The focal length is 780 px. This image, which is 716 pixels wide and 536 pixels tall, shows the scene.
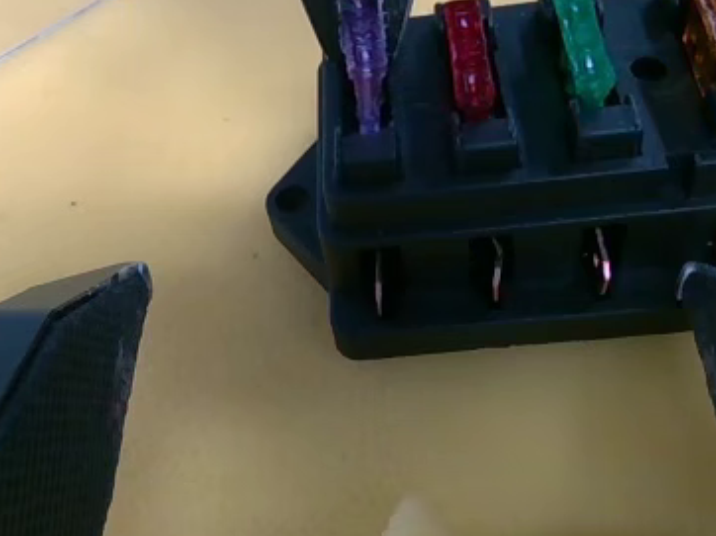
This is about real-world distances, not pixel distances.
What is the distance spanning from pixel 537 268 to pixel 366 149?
3.1 cm

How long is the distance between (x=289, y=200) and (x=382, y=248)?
0.029 metres

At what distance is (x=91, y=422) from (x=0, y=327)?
15mm

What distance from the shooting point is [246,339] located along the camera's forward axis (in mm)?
120

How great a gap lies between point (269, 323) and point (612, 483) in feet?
0.177

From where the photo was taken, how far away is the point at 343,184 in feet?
0.328

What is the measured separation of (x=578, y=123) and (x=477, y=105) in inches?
0.51

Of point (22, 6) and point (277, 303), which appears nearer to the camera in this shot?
point (277, 303)

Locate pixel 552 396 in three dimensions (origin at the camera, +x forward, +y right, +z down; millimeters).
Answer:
(112, 27, 18)

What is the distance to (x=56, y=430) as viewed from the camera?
71mm

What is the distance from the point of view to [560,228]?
0.103 meters

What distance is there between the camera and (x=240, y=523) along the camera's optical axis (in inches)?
4.13

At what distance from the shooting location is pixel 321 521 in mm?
105

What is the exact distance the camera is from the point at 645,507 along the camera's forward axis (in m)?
0.101

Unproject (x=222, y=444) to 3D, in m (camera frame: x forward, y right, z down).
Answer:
(0.111, -0.019, 0.025)

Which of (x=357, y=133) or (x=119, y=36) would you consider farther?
(x=119, y=36)

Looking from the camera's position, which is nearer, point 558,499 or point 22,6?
point 558,499

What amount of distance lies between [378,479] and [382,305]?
24 mm

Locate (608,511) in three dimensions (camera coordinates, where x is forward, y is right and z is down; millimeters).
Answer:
(101, 32, 31)

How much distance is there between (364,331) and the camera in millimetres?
111

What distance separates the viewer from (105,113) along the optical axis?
0.149 meters
